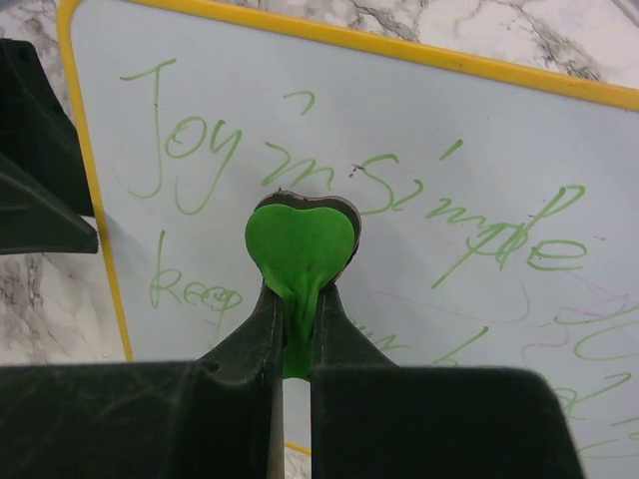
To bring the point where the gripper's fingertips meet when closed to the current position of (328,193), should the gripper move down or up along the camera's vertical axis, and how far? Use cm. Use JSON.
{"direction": "up", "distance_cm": 4.0}

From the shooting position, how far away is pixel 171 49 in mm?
152

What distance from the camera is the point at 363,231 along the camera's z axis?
0.567 ft

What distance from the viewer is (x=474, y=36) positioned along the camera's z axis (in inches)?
15.27

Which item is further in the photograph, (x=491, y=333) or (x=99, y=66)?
(x=491, y=333)

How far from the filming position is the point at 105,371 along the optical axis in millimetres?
32

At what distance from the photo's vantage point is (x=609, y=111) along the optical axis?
0.409ft

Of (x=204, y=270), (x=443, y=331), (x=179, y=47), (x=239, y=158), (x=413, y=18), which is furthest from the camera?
(x=413, y=18)

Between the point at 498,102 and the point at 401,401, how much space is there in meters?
0.13

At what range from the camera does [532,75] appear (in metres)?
0.12

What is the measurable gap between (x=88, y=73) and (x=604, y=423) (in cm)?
29.7

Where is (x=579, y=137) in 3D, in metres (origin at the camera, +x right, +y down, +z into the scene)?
(0.087, -0.035, 0.131)

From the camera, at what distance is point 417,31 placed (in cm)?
39.4

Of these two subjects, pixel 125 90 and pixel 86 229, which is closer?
pixel 125 90

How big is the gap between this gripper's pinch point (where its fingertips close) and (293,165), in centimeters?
5.4

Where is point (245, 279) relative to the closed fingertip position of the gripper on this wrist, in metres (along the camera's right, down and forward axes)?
(-0.035, 0.001, 0.062)

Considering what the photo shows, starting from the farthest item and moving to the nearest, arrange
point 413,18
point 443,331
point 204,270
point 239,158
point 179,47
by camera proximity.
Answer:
point 413,18 → point 204,270 → point 443,331 → point 239,158 → point 179,47

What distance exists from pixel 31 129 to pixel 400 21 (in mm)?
345

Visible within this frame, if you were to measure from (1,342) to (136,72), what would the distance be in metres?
0.32

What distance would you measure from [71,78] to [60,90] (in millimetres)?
295

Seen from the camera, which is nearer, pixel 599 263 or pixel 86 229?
pixel 599 263

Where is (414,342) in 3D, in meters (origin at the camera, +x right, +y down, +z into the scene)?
(0.048, 0.052, 0.202)

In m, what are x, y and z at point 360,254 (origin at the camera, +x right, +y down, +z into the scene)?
(0.018, 0.006, 0.180)

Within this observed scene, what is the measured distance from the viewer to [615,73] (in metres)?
0.37

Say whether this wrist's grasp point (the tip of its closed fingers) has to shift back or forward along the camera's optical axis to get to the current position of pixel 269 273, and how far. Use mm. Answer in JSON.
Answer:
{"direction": "back", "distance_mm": 26}

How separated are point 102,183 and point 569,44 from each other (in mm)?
429

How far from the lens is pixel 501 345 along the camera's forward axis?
0.19 metres
